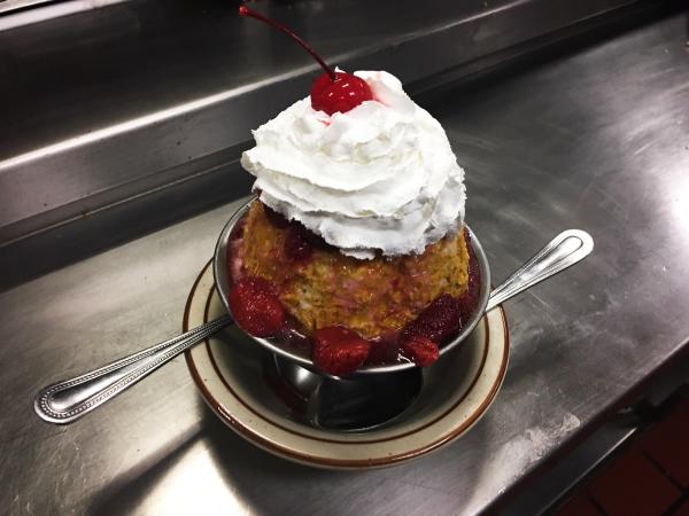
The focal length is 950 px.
the metal bowl at [307, 360], width
For the metal bowl at [307, 360], the width is 4 inches.

For a 2 inches opening, is the white cream swirl narrow enough?
no

Distance, the white cream swirl at [361, 172] to the plate with brown rim at [332, 448]?
From the white cream swirl at [361, 172] to the plate with brown rim at [332, 448] it is 4 inches.

Tell me the width of the dessert in the real world.
The true width of the dessert is 5 inches.

